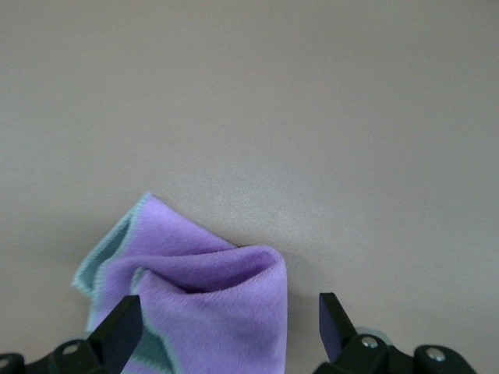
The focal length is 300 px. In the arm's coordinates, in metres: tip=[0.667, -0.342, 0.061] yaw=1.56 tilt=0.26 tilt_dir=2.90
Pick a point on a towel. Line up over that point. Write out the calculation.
Towel: at (210, 305)
Spot straight below the gripper: (231, 285)
Error right in the image ≈ -0.014 m
Error up in the image ≈ -0.013 m
Image right, in the arm's axes = (cos(yaw), sin(yaw)) = (cos(1.56), sin(1.56)) = (0.011, 1.000)
Image up, in the arm's axes = (-sin(yaw), cos(yaw)) = (-1.000, 0.011)
Move = error right · image right + error up · image up = -0.014 · (0.011, 1.000) + (-0.013) · (-1.000, 0.011) = (0.013, -0.014) m
Goal = tip + move = (0.667, -0.342) + (0.013, -0.014) = (0.680, -0.356) m
Distance to move = √(0.013² + (-0.014)²) = 0.019 m
Lined up before the move (within 0.02 m)? 0.019 < 0.02, so yes
